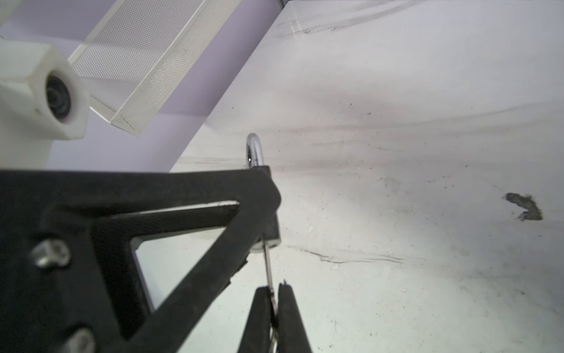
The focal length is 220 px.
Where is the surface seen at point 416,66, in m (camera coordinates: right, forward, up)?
(0.207, 0.343, 0.160)

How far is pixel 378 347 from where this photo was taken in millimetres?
238

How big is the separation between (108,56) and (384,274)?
50.8cm

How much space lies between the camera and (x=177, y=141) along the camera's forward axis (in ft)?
1.675

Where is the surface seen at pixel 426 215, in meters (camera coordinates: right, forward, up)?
(0.171, 0.266, -0.043)

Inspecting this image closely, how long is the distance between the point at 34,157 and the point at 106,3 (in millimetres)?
382

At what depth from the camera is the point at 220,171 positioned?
76 mm

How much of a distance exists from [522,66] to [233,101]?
462mm

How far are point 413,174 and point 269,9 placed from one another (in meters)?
0.523

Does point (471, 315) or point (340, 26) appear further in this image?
point (340, 26)

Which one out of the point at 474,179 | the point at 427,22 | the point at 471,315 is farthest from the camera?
the point at 427,22

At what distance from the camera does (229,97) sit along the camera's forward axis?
1.626 ft

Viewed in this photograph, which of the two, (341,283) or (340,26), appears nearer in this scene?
(341,283)

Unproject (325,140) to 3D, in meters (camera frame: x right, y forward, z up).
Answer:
(0.070, 0.356, 0.055)

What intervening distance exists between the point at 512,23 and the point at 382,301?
39.3 centimetres

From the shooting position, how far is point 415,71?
34.0 cm

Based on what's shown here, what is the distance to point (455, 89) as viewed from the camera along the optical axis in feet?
1.007

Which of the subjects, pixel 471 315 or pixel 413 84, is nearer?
pixel 471 315

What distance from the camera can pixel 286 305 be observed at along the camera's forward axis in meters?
0.080

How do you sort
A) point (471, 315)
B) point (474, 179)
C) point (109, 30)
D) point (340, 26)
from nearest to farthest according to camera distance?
1. point (471, 315)
2. point (474, 179)
3. point (109, 30)
4. point (340, 26)

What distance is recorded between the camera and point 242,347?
2.49 inches

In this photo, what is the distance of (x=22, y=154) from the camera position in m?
0.085

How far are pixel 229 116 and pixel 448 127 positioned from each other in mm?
385
